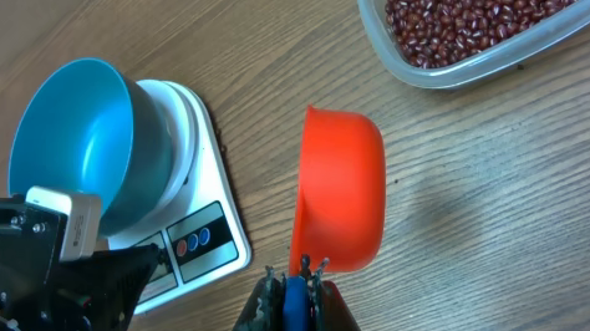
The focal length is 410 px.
Prompt: depth from camera for pixel (187, 49)
Response: 45.3 cm from the camera.

Prompt: Compare the depth of pixel (387, 112) and pixel (519, 130). Which is farther?
Response: I think pixel (387, 112).

Prompt: What depth does the camera see pixel (476, 153) at?
Response: Estimated at 29.1 cm.

Prompt: Which is the more faraway one, pixel (566, 161) or pixel (303, 15)?
Response: Pixel (303, 15) is the farther one.

Prompt: I want to know how far pixel (296, 161) is from the camera.
Response: The depth is 36.1 cm.

Prompt: distance from pixel (303, 15) to pixel (476, 153)?
Response: It comes to 20.8 cm.

Prompt: what is distance between pixel (519, 130) and pixel (387, 112)
Response: About 9.8 cm, straight-line.

Prompt: Checking: how far is pixel (296, 161) from pixel (566, 161)?
Response: Roughly 20.5 cm in a straight line.

